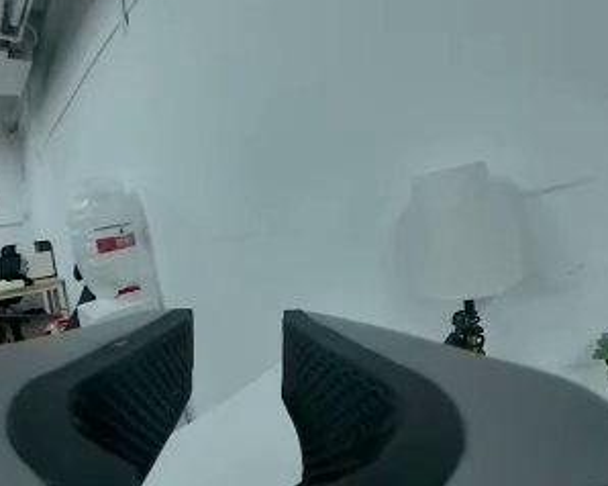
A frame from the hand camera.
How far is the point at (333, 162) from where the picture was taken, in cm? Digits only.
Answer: 67.2
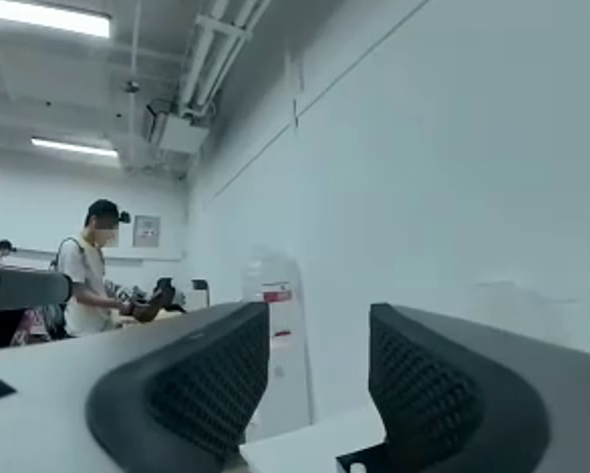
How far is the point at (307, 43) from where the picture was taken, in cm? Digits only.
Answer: 172.7
